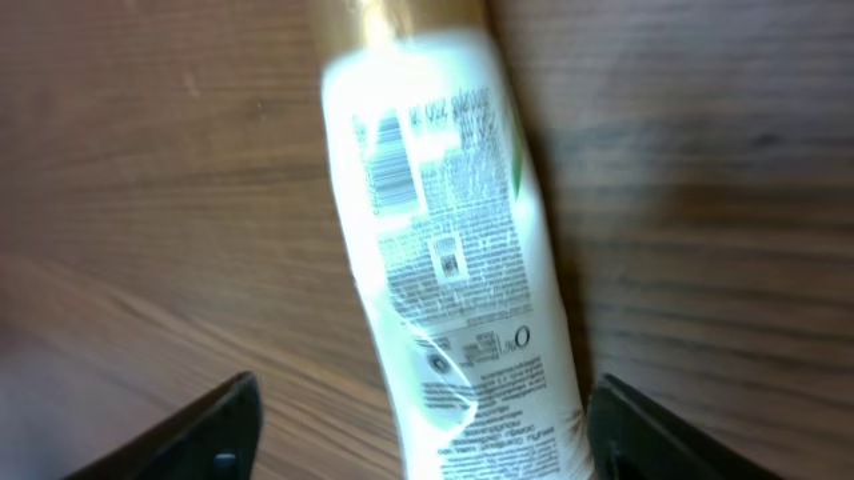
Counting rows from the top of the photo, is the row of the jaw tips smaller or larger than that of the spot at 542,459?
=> The row number is smaller for the jaw tips.
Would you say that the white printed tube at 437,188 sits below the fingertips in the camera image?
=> No.
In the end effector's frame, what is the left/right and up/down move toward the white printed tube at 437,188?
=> The gripper should go 0.3 cm right and 3.6 cm up.
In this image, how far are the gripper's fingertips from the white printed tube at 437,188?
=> It measures 5.1 cm.
